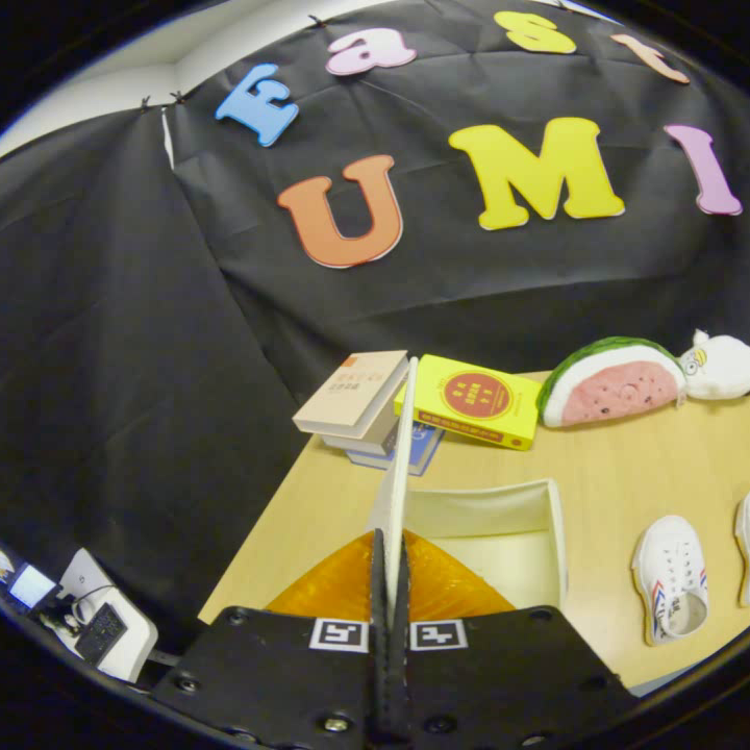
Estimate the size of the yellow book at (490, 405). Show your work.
Physical size: about 23.5 cm
Opposite edges: (417, 388), (536, 417)
Apparent size = sqrt((536 - 417)^2 + (417 - 388)^2) = 122 px
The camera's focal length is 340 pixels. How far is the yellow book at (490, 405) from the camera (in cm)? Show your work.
Distance from the camera = focal length * physical size / apparent size = 340 * 23.5 / 122 = 65.5 cm
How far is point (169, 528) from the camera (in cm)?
67.2
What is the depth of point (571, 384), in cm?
53.7
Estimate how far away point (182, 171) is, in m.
0.657
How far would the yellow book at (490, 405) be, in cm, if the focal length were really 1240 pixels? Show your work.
Distance from the camera = focal length * physical size / apparent size = 1240 * 23.5 / 122 = 238.9 cm
